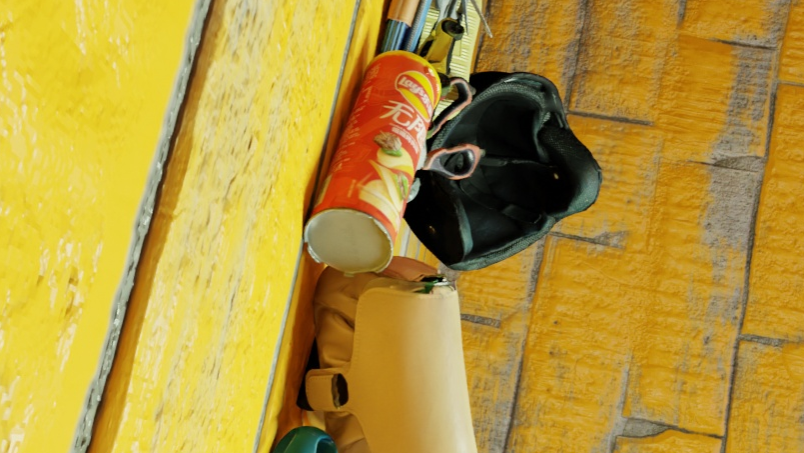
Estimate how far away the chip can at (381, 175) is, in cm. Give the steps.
Opposite edges: (412, 52), (339, 270)
Physical size across the view ~ 18.7 cm
Size in the image = sqrt((412 - 339)**2 + (270 - 52)**2) = 230 px
Focal length ~ 920 px
Distance = focal length * physical size / size in the image = 920 * 18.7 / 230 = 74.8 cm
